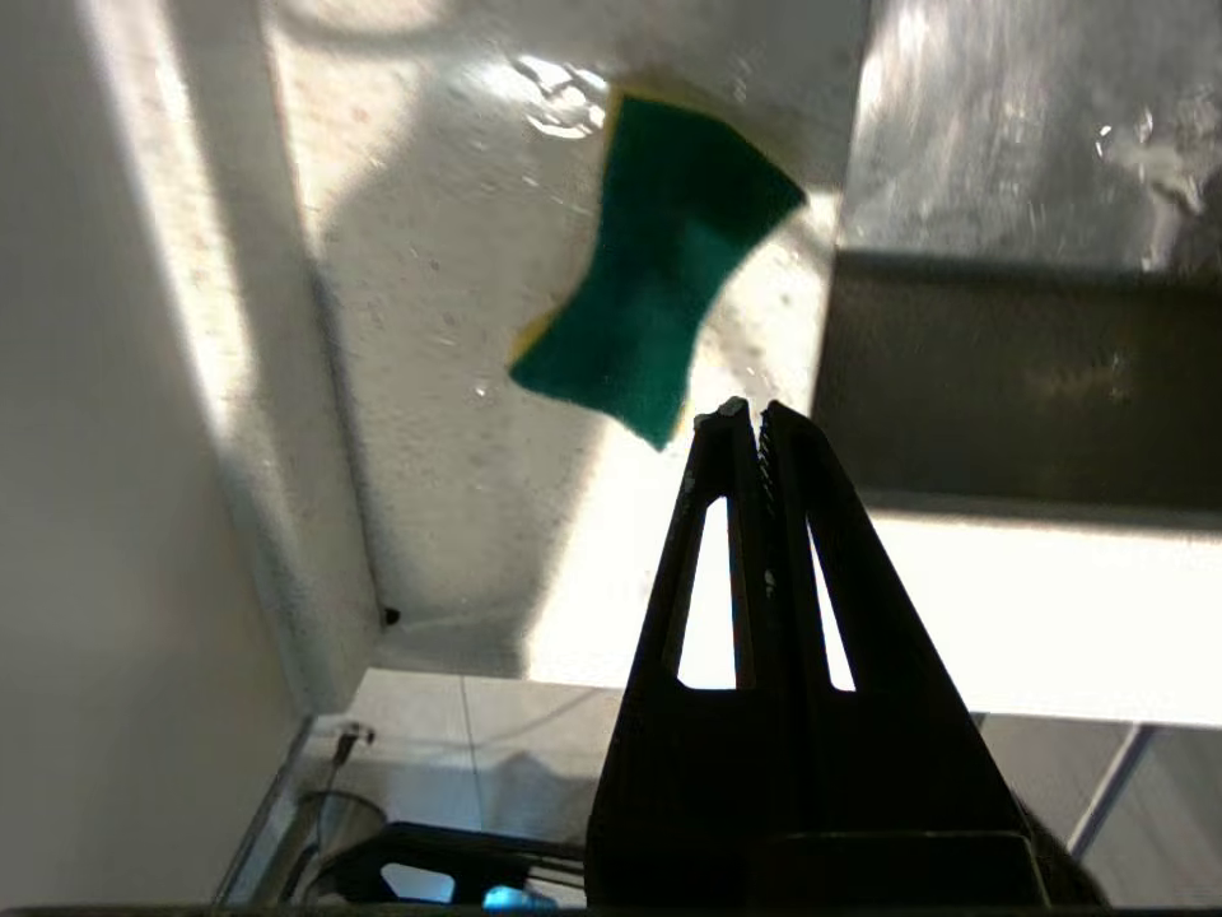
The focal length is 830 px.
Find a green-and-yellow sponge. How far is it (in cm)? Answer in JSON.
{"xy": [653, 293], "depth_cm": 23.1}
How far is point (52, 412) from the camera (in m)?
0.181
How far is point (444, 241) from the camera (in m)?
0.246
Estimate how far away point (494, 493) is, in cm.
29.5
